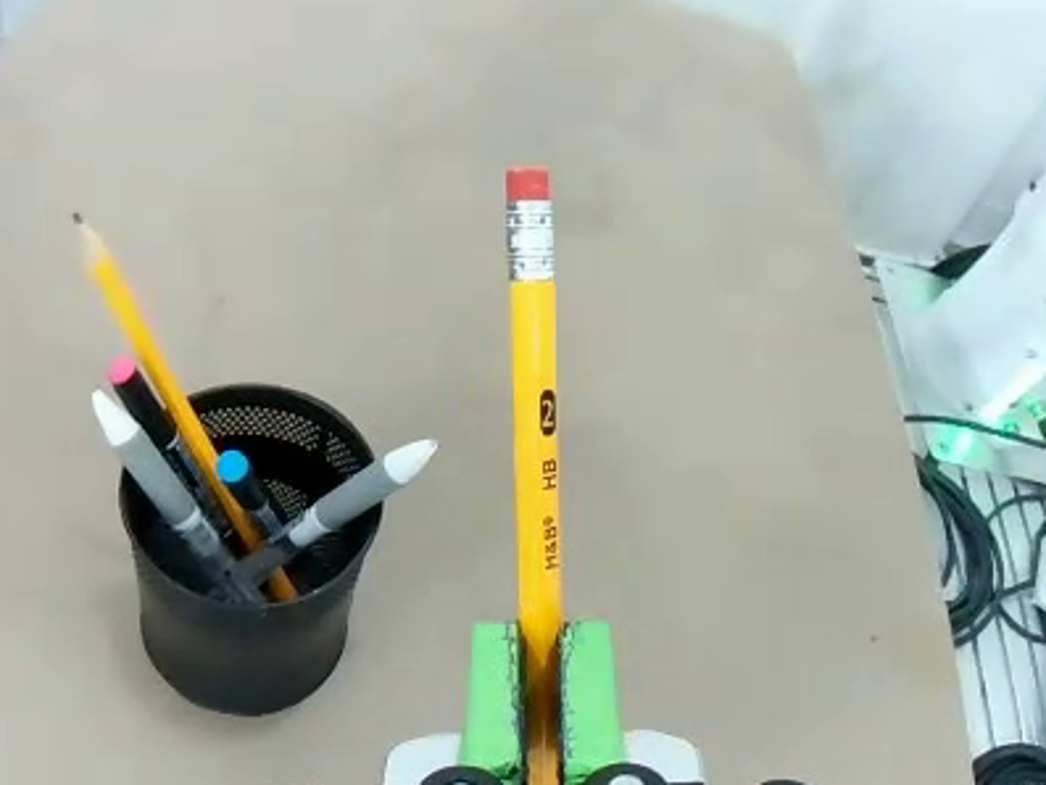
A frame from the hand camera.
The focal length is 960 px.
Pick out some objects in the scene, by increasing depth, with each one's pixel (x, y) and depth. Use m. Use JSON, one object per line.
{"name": "gray marker", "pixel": [138, 454], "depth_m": 0.260}
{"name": "black pen", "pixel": [130, 385], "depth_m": 0.264}
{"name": "gray marker", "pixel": [393, 470], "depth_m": 0.276}
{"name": "black mesh pencil cup", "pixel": [222, 654], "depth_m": 0.289}

